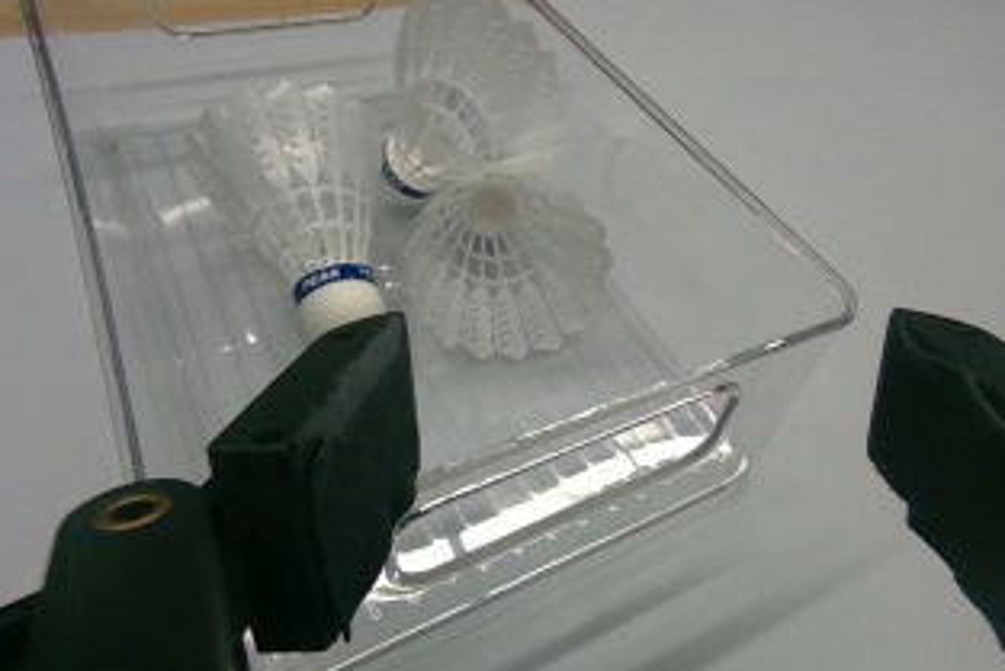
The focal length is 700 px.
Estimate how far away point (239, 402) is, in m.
0.21
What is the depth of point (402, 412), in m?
0.10
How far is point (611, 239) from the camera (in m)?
0.29
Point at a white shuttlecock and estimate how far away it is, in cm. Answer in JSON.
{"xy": [508, 261], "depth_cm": 25.8}
